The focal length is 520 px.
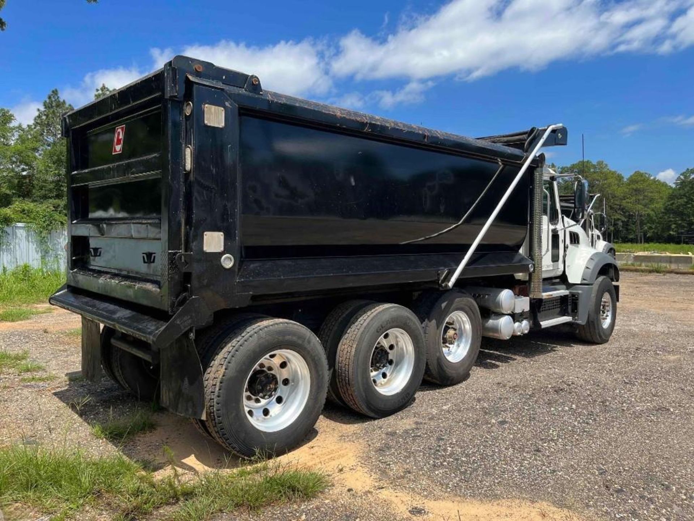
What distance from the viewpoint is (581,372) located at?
21.0 ft

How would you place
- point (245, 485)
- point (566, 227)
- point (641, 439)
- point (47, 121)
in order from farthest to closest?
point (47, 121) > point (566, 227) > point (641, 439) > point (245, 485)

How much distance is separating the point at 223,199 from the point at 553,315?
5733mm

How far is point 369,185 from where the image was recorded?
15.5 feet

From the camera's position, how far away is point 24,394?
5.27 m

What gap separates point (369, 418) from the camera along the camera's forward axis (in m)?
4.77

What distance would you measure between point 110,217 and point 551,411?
442 centimetres

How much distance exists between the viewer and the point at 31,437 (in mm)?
4191

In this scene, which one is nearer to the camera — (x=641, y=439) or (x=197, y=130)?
(x=197, y=130)

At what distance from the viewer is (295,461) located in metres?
3.90

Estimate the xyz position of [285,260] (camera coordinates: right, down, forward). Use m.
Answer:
(-0.50, 0.00, 4.16)

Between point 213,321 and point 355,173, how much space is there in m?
1.77

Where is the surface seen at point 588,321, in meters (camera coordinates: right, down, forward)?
(3.66, 0.92, 7.88)

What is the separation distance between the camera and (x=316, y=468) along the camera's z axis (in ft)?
12.3

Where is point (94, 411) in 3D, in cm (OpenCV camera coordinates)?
(-235, 141, 483)

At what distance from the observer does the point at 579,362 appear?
6906 mm

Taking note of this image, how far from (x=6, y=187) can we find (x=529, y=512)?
83.7 ft

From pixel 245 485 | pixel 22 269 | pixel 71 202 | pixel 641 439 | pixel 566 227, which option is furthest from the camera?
pixel 22 269

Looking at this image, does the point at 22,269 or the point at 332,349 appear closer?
the point at 332,349

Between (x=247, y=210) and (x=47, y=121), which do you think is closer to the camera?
(x=247, y=210)

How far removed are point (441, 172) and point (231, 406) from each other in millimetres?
3234

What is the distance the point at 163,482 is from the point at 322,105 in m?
3.04

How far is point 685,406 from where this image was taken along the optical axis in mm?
5105
